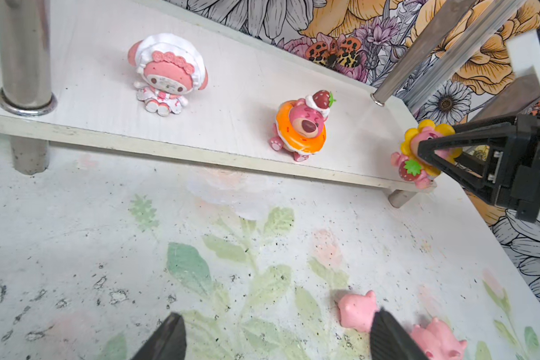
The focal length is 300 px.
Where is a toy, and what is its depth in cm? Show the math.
Position in the image: (165, 59)
Edges: (159, 34), (179, 113)
Apparent span = sqrt((179 - 159)^2 + (113 - 34)^2) = 81 px
Actual span: about 6.3 cm
Distance = focal length * actual span / apparent span = 300 * 6.3 / 81 = 23.3 cm
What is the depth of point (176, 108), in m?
0.258
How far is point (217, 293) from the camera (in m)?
0.254
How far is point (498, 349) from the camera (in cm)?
39.3
